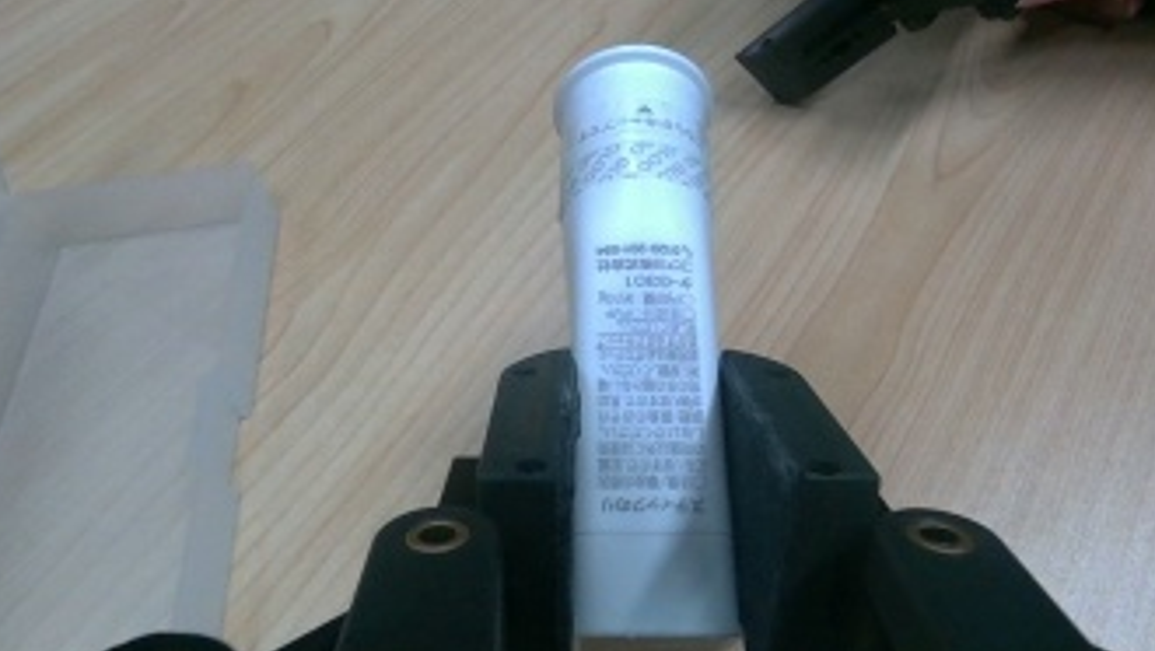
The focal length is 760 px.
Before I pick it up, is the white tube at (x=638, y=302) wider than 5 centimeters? no
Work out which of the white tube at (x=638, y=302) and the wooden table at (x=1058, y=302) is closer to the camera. In this photo, of the white tube at (x=638, y=302) and the wooden table at (x=1058, y=302), the one closer to the camera is the white tube.
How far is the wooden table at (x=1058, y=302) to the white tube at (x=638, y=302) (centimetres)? In the real scene, the wooden table at (x=1058, y=302) and the white tube at (x=638, y=302) are separated by 14.5 centimeters, point to point.
